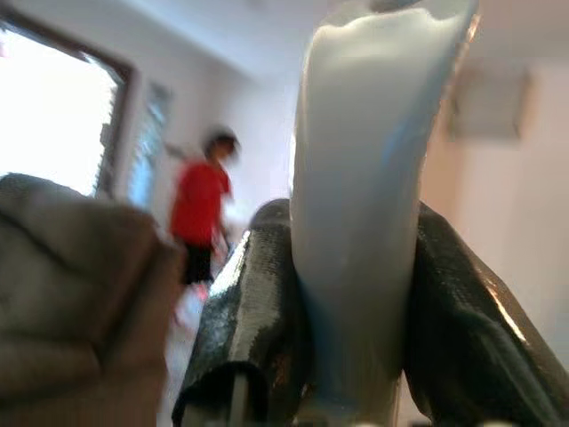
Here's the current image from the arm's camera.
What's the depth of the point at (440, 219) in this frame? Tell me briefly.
Maybe 2.6 inches.
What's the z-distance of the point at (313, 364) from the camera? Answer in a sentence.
I'd estimate 2.6 inches.
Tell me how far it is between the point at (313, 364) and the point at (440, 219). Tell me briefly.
1.4 inches or so.
